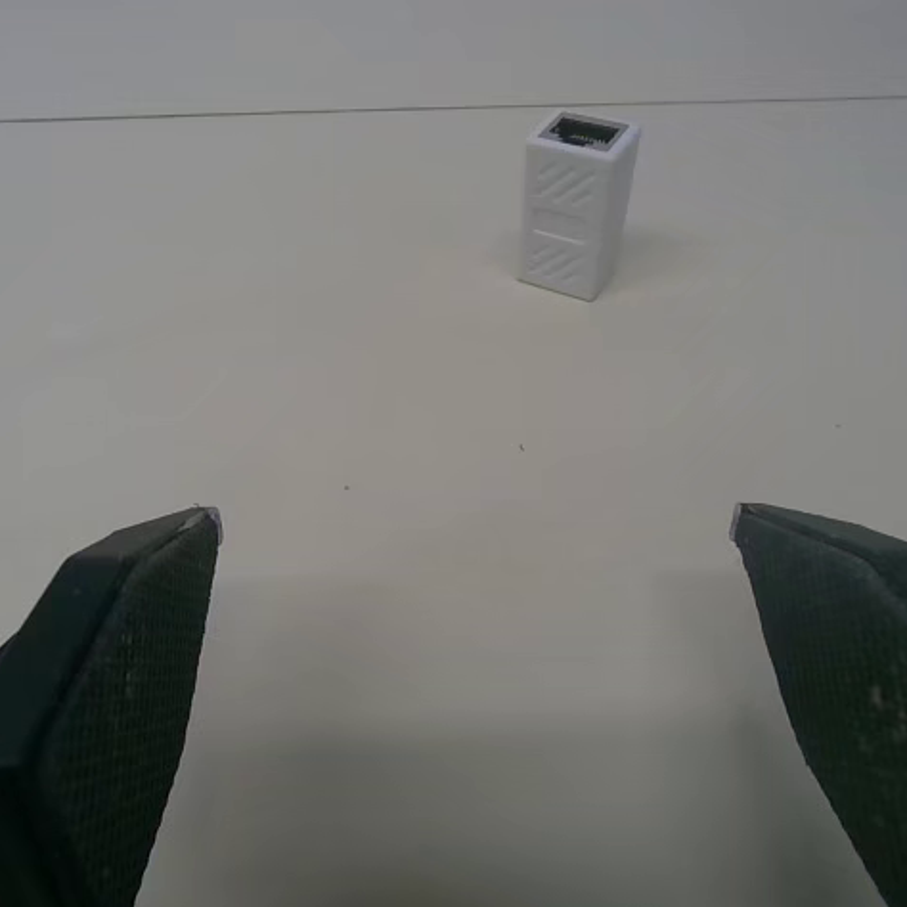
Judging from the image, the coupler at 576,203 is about 4 centimetres long.
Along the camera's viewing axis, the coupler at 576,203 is 16 centimetres out.
